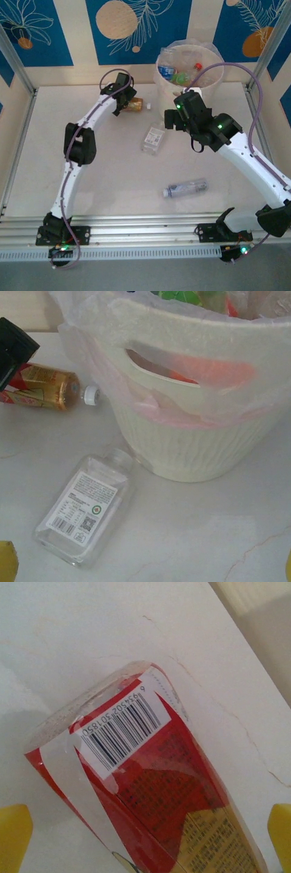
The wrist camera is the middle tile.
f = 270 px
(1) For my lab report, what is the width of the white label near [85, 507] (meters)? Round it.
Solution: approx. 0.06 meters
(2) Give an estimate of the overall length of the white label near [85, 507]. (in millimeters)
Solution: approx. 82 millimeters
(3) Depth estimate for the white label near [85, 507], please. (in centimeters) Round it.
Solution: approx. 36 centimeters
